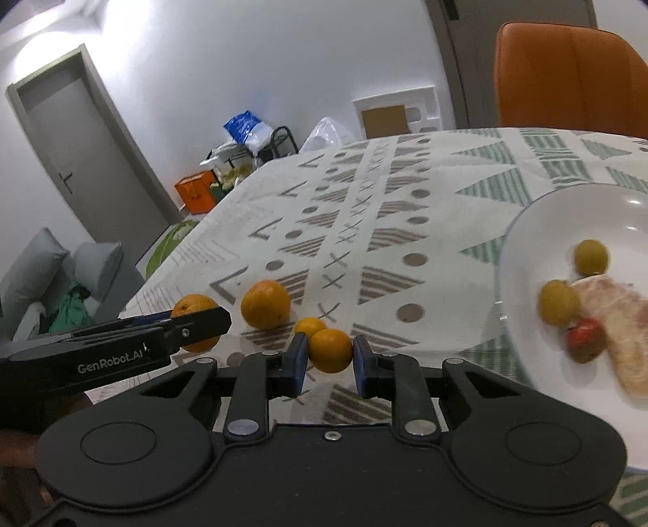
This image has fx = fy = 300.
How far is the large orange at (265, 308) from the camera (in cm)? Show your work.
Physical size ≈ 3.8 cm
Edge pixels: (265, 279), (265, 329)
Size in the image = 329 - 279 = 50 px
Depth = focal length · physical size / size in the image = 300 · 3.8 / 50 = 22.8 cm
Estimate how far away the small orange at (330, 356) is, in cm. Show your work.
Physical size ≈ 2.0 cm
Edge pixels: (330, 328), (330, 373)
Size in the image = 373 - 328 = 45 px
Depth = focal length · physical size / size in the image = 300 · 2.0 / 45 = 13.3 cm
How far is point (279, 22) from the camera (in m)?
1.241
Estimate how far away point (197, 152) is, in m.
2.125
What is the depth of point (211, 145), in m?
2.036
